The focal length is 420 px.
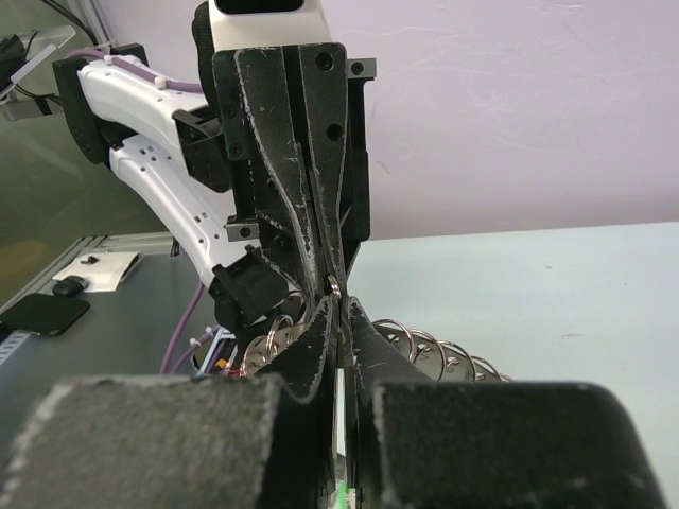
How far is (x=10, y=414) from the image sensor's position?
21.51 inches

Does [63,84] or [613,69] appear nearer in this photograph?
[63,84]

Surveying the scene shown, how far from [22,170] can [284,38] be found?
101.3 cm

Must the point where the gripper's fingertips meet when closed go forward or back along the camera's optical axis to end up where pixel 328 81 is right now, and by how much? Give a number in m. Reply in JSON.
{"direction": "forward", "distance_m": 0.035}

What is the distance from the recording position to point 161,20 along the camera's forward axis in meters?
0.637

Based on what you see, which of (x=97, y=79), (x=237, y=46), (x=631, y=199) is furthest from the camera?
(x=631, y=199)

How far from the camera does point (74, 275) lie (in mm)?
800

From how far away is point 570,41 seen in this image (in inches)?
23.19

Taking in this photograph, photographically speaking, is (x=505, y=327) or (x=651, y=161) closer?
(x=505, y=327)

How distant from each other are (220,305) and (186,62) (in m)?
0.431

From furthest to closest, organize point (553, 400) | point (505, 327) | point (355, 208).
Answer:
point (505, 327), point (355, 208), point (553, 400)

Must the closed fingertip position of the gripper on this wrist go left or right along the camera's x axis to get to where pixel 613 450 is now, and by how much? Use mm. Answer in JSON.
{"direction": "right", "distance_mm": 21}

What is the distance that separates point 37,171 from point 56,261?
0.728 ft

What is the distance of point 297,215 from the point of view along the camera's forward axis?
171 millimetres

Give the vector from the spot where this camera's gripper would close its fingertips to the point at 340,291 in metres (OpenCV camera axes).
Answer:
(0.000, -0.004, 0.006)

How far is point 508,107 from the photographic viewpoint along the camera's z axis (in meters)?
0.651

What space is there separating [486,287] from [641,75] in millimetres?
386

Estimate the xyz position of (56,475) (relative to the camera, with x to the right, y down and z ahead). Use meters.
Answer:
(-0.021, 0.016, 0.030)

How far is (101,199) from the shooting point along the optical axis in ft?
3.016

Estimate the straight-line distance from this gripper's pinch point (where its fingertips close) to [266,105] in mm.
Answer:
95

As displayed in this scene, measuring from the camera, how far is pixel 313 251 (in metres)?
0.165

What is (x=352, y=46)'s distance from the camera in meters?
0.627

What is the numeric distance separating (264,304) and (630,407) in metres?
0.410

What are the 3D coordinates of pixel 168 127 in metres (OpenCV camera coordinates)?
(-0.153, -0.112, 0.358)

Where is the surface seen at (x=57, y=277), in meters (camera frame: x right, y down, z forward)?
(-0.558, 0.039, 0.799)

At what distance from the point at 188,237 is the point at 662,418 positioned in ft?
1.768

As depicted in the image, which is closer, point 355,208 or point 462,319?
point 355,208
